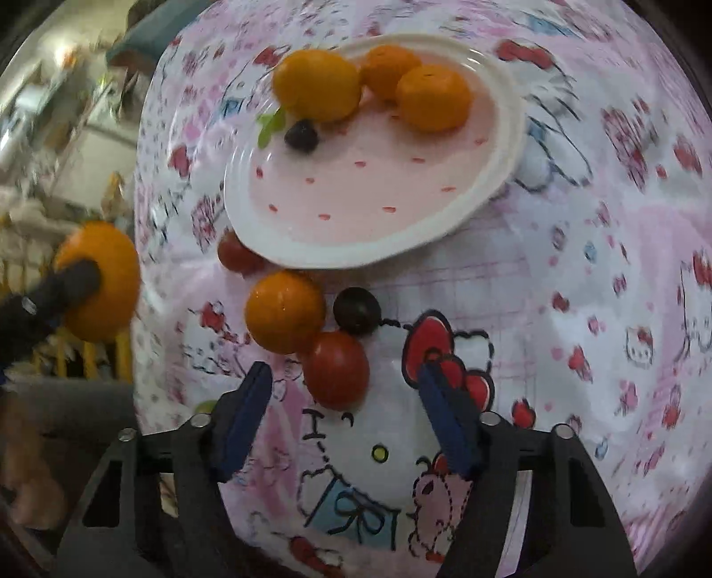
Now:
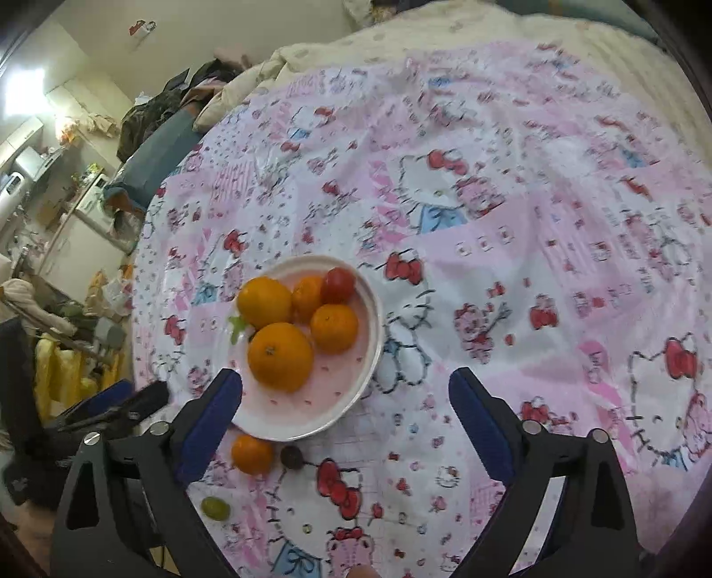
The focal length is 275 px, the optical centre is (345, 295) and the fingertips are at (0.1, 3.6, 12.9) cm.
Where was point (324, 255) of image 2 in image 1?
[406, 34]
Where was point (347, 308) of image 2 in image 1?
[455, 73]
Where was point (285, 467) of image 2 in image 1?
[344, 334]
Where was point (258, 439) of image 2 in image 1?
[297, 273]
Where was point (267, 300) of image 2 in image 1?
[320, 67]
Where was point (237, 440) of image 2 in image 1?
[257, 287]
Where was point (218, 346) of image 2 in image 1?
[237, 158]
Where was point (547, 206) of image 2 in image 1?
out of view
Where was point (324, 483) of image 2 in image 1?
[420, 359]
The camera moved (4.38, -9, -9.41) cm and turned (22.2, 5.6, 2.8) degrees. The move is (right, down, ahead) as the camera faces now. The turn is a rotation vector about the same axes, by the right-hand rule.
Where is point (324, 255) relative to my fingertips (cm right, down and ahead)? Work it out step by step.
In image 1: (406, 34)
Lens distortion: too large to triangulate
Depth by eye ~ 29.2 cm
Right of the camera = (x - centre x) * depth / focal length = (324 - 345) * 29.2 / 275 = -2.2 cm
Down from the camera = (y - centre y) * depth / focal length = (255 - 295) * 29.2 / 275 = -4.2 cm
Offset = (right, down, depth) - fingertips = (-2.2, -4.2, 29.2) - (0.1, 3.6, 12.9) = (-2.3, -7.8, 16.3) cm
Would closing now pinch that exact spot? no
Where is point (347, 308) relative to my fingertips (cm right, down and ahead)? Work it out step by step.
In image 1: (455, 73)
Lens distortion: too large to triangulate
Depth by eye ~ 24.8 cm
Right of the camera = (x - centre x) * depth / focal length = (347 - 345) * 24.8 / 275 = 0.2 cm
Down from the camera = (y - centre y) * depth / focal length = (308 - 295) * 24.8 / 275 = 1.2 cm
Offset = (right, down, depth) - fingertips = (0.2, 1.2, 24.8) - (0.1, 3.6, 12.9) = (0.1, -2.4, 11.9) cm
Would closing now pinch that exact spot? no
